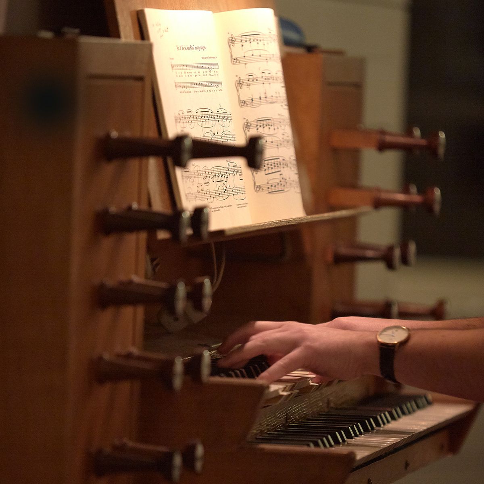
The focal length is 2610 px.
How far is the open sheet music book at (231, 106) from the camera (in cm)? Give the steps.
Edges: (204, 11), (237, 227)
Real span ≈ 26.2 cm
Apparent span = √((237 − 204)² + (227 − 11)²) = 219 px
Depth = focal length × real span / apparent span = 2610 × 26.2 / 219 = 312.2 cm
